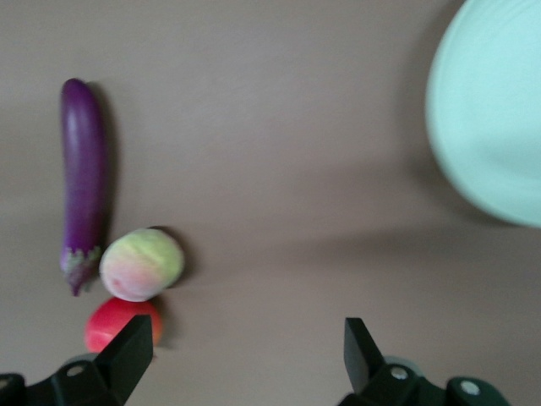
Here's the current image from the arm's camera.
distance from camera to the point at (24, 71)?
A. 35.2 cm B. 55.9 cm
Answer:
A
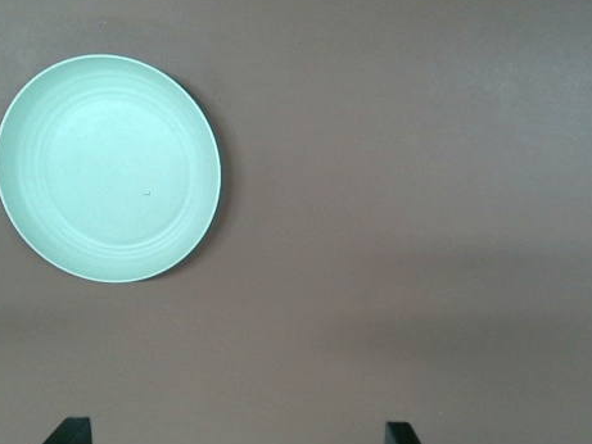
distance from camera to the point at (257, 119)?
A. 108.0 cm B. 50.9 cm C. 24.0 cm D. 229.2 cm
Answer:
B
